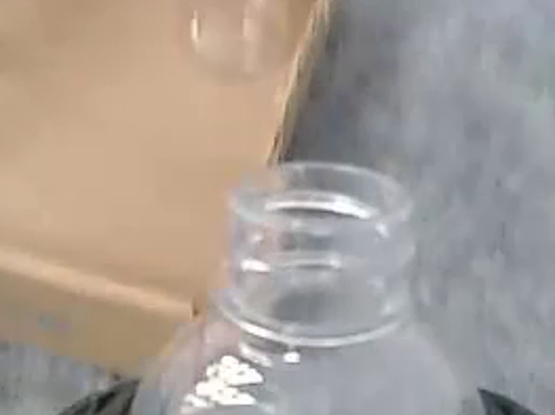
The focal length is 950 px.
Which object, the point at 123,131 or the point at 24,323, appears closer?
the point at 24,323

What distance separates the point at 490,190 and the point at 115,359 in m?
0.132

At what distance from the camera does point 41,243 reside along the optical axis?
0.289 m

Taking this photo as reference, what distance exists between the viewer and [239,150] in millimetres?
310

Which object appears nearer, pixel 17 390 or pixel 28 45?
pixel 17 390

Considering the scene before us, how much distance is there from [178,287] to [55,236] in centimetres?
4.1

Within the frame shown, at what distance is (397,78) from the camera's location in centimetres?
32.9

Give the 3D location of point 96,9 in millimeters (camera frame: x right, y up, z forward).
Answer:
(-63, 69, 340)

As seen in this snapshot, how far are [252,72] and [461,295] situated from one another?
0.106 meters

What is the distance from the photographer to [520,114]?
0.323 metres

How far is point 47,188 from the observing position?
300mm

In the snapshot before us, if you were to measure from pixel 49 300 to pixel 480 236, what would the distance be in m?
0.137

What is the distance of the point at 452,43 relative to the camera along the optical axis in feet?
1.111

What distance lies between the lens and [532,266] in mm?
292

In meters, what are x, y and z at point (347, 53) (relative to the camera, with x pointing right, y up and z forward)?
(0.024, 0.054, 0.334)

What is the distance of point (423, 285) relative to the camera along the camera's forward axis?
0.287 meters

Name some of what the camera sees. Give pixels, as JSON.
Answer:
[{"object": "bare bottle", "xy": [307, 277]}]

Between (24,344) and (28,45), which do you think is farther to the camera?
(28,45)
